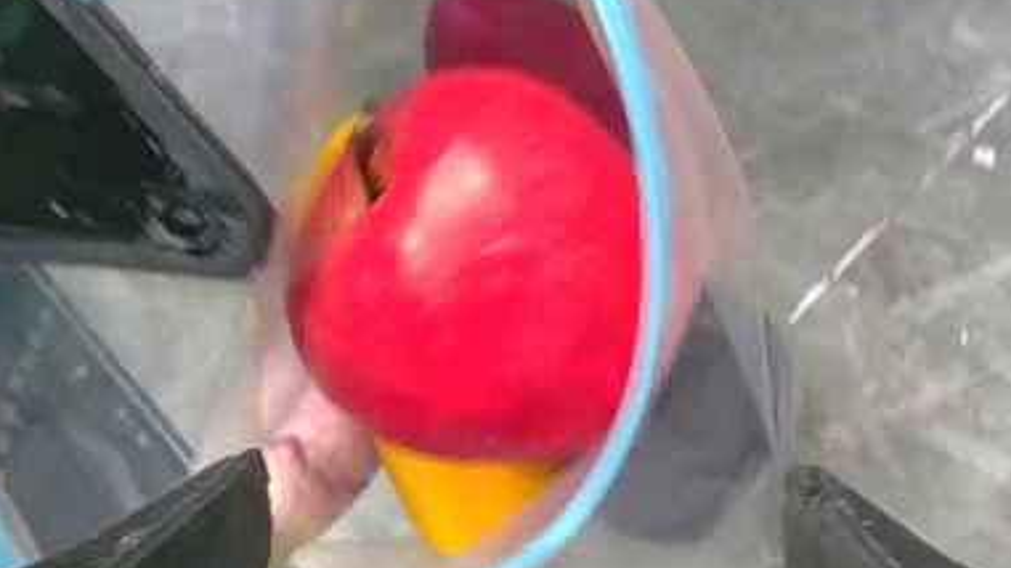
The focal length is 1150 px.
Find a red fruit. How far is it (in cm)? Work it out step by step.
Pixel: (463, 285)
Edge pixels: (449, 458), (482, 66)
Span in the image = sqrt((482 - 449)**2 + (458 - 66)**2) = 393 px
True span ~ 7.2 cm
Depth = focal length * true span / span in the image = 1150 * 7.2 / 393 = 21.1 cm
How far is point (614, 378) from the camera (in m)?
0.206
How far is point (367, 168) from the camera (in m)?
0.208
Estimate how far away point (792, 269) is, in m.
0.372
